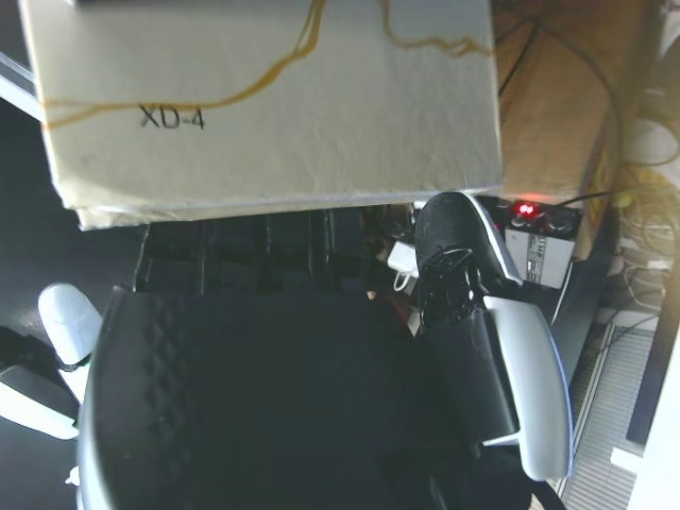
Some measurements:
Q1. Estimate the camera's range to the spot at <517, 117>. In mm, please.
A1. I'd say 529 mm.

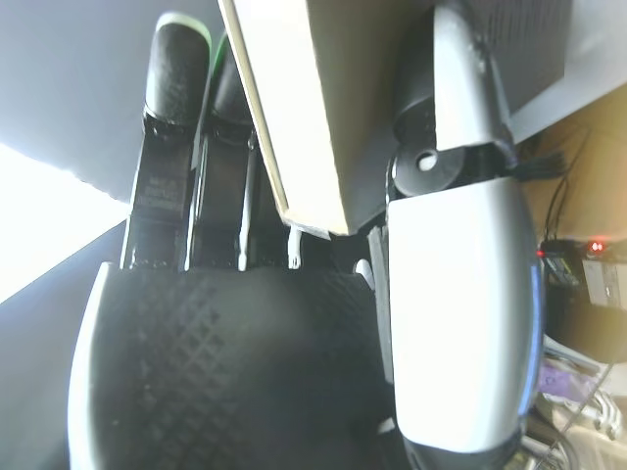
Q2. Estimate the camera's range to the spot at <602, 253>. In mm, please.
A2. I'd say 613 mm.

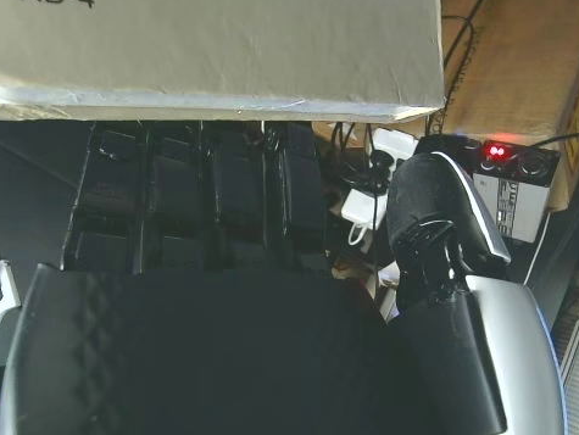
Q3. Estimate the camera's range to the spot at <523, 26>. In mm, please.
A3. I'd say 521 mm.

